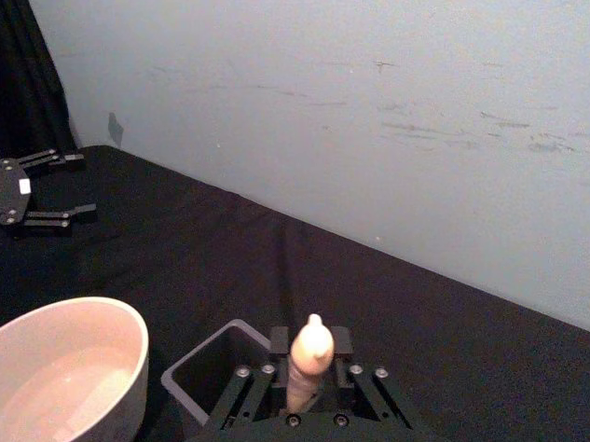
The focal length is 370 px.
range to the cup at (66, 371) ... 304 millimetres
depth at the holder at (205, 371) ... 209 millimetres
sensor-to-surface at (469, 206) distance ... 376 millimetres
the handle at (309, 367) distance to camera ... 136 millimetres
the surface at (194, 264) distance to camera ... 447 millimetres
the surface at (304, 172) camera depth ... 498 millimetres
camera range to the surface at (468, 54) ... 318 millimetres
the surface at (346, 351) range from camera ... 143 millimetres
